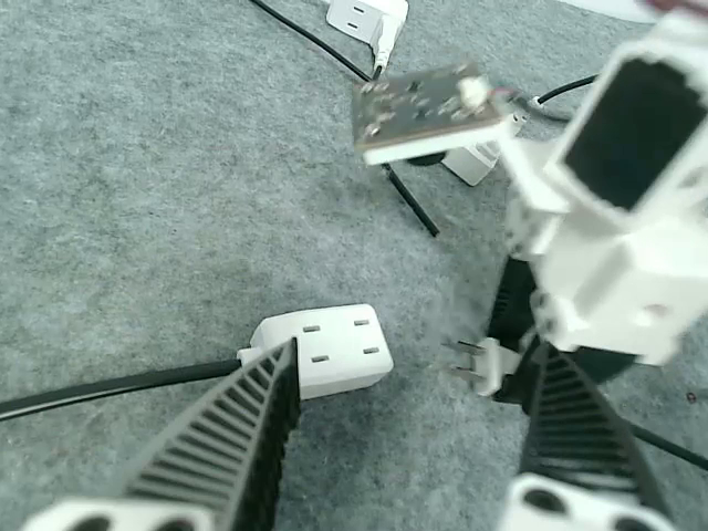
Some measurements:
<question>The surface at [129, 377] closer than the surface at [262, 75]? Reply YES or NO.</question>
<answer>YES</answer>
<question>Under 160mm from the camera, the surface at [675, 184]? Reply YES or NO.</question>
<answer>YES</answer>
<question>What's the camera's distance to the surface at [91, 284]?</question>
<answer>181mm</answer>
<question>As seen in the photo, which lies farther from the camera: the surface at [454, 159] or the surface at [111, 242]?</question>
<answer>the surface at [454, 159]</answer>
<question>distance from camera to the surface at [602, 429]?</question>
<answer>86mm</answer>
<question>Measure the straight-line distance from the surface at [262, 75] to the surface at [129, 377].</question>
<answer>185mm</answer>
